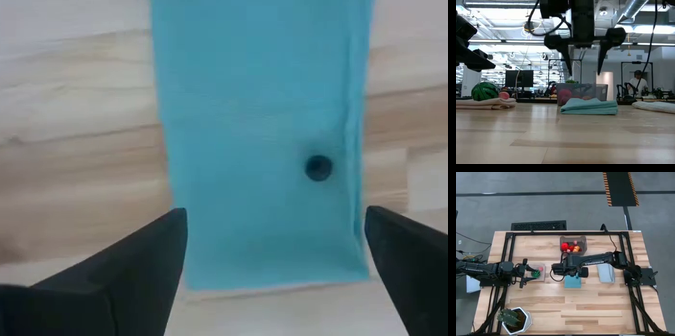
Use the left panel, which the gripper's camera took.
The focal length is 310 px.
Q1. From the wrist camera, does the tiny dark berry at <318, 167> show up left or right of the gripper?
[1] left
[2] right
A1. [2]

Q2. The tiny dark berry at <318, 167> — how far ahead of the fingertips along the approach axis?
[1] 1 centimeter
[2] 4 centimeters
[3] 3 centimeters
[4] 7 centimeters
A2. [4]

